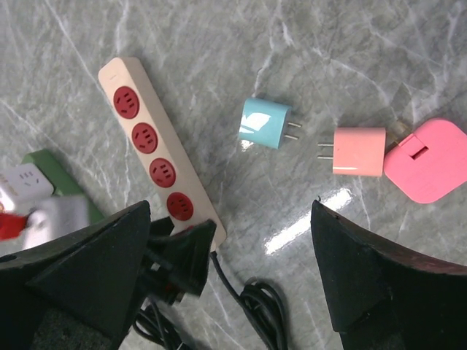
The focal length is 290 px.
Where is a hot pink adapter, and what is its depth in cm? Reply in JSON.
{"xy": [425, 165], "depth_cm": 24.2}
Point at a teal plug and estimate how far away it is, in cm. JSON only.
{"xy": [265, 118], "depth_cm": 27.3}
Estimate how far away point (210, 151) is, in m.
0.34
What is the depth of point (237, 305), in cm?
40.0
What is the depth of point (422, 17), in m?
0.23
